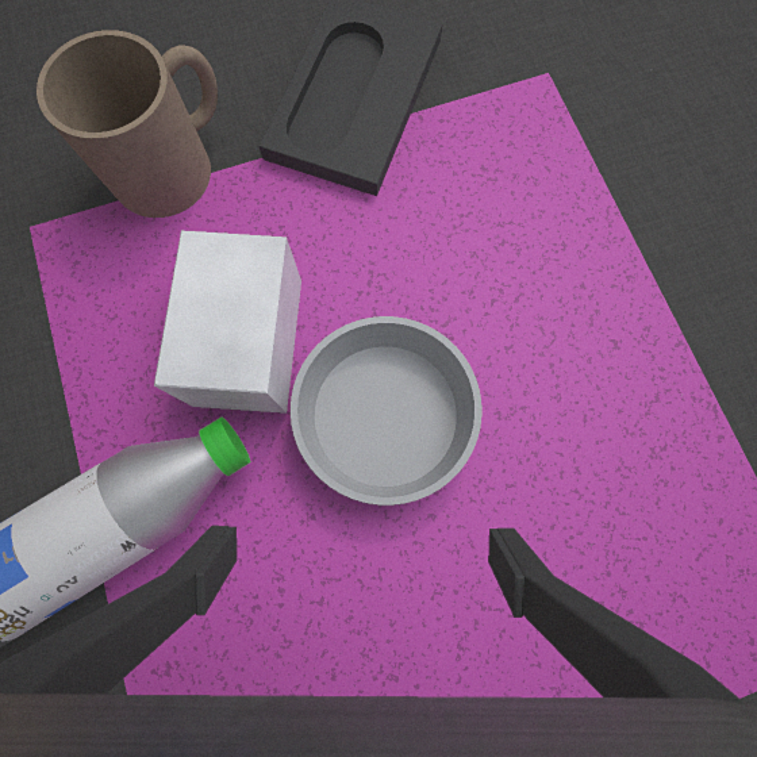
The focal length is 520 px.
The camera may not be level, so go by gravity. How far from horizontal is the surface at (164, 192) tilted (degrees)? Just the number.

89

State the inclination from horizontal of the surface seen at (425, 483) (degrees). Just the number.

73

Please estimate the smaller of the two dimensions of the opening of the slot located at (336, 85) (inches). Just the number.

1.7

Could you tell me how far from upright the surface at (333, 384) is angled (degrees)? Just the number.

89

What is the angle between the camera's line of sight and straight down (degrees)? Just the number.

14

